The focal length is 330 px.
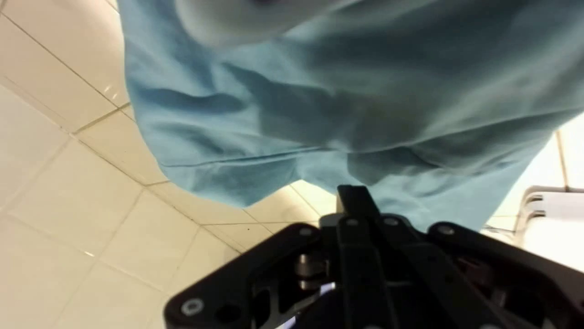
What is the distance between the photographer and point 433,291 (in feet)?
0.276

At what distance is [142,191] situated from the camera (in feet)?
1.578

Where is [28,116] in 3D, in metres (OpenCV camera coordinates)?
(-0.307, -0.058, 0.387)

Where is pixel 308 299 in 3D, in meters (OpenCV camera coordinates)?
(0.005, 0.047, 0.119)

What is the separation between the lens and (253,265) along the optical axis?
0.101 metres

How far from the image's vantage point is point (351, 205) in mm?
143

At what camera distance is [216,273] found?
0.098 metres

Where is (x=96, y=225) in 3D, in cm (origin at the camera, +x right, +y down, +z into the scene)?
(-25.5, 7.5, 43.0)

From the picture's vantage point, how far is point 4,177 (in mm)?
366

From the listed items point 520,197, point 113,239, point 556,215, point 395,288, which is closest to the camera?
point 395,288

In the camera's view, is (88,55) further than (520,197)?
Yes

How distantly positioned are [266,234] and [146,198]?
7.11 inches

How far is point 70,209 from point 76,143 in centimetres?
8.2

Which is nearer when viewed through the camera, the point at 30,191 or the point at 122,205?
the point at 30,191

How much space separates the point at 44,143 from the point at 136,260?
18.8 centimetres

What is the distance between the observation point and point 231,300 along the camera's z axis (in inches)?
3.46

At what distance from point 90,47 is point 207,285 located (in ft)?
0.851

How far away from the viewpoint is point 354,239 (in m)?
0.113

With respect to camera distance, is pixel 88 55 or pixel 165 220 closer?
pixel 88 55

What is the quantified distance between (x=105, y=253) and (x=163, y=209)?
0.096 meters

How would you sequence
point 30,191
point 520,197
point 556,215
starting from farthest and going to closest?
point 30,191
point 520,197
point 556,215

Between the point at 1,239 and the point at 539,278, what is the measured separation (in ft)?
1.535

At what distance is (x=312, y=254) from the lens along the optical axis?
118 mm
